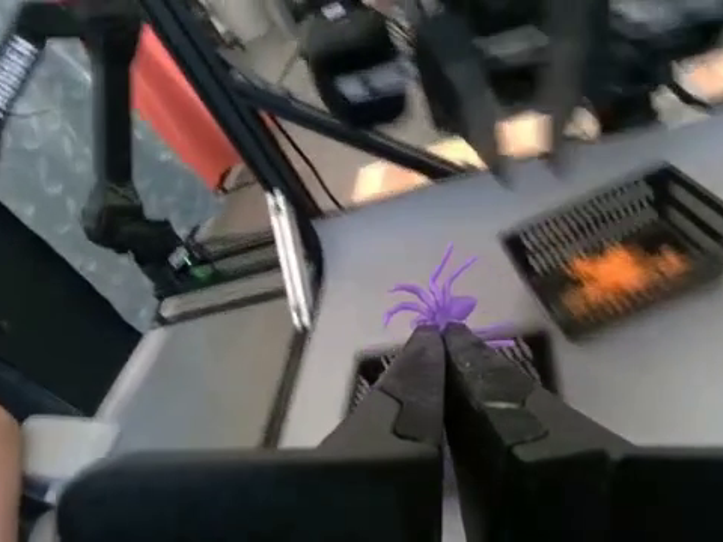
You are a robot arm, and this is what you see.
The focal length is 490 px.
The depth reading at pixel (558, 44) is 20.1 centimeters.
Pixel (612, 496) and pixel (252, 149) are 51.7 centimeters apart.
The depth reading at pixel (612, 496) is 3.6 centimeters.
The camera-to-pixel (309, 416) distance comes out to 44.6 centimeters.
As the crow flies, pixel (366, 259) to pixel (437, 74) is 35.7 centimeters.
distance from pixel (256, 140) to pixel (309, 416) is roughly 28.0 centimeters
